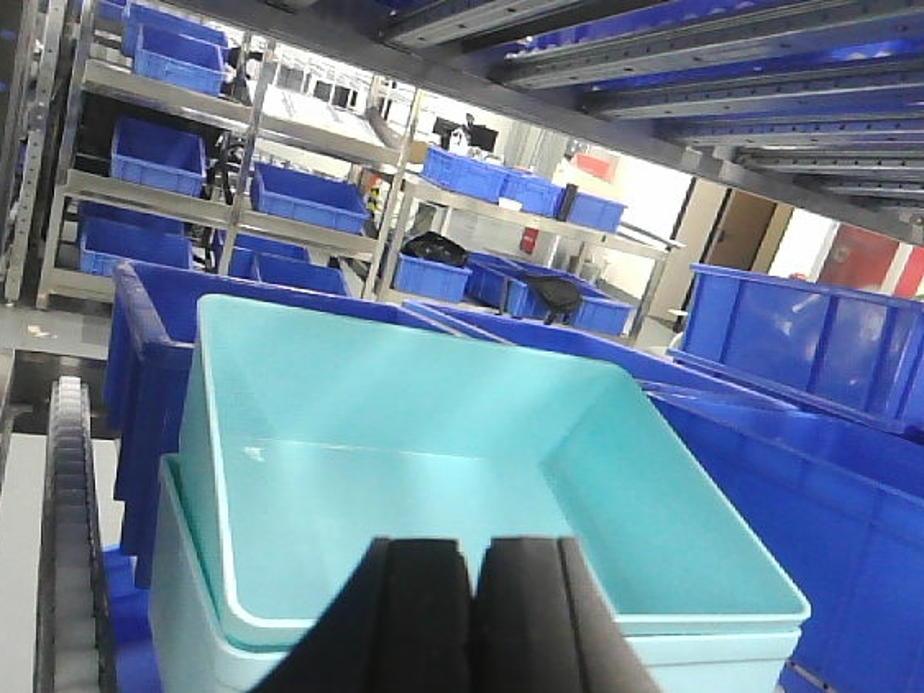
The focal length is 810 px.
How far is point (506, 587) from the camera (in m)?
0.10
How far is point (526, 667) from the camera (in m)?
0.09
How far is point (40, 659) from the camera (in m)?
0.46
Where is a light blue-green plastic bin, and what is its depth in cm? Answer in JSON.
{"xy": [358, 431], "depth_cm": 57.0}
